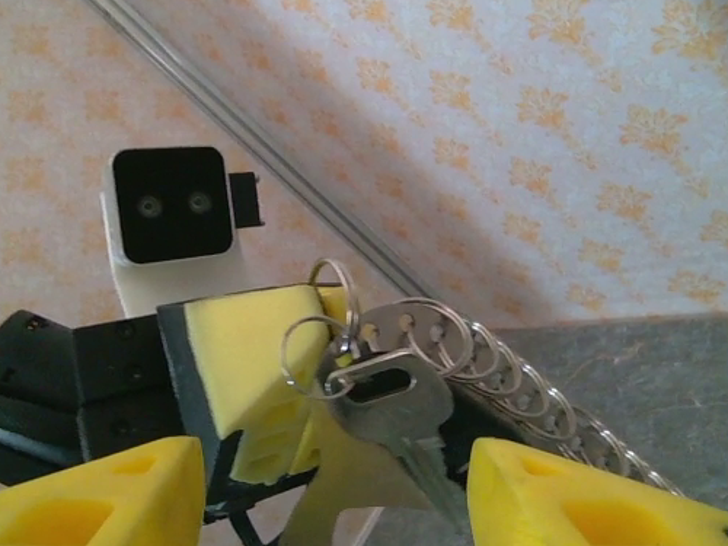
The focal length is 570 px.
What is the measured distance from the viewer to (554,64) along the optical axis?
481 mm

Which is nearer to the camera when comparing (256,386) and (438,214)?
(256,386)

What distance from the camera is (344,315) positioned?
5.20 inches

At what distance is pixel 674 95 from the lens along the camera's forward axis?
0.44m

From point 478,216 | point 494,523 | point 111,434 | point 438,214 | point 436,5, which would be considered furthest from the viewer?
point 438,214

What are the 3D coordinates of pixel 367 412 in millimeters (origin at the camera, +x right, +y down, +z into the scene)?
(1, 30, 125)

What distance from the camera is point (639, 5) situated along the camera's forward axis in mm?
402

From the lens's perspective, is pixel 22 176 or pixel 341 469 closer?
pixel 341 469

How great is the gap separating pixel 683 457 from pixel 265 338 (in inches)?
20.01

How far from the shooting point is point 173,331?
157 mm

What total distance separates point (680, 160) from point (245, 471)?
471 mm

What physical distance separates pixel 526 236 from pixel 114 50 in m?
0.62

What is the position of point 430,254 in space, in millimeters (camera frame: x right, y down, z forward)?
(98, -29, 859)

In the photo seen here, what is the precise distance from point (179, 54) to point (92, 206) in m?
0.25

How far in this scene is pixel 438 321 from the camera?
13.6cm

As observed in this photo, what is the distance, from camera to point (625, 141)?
502mm

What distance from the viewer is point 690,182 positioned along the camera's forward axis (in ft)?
1.63
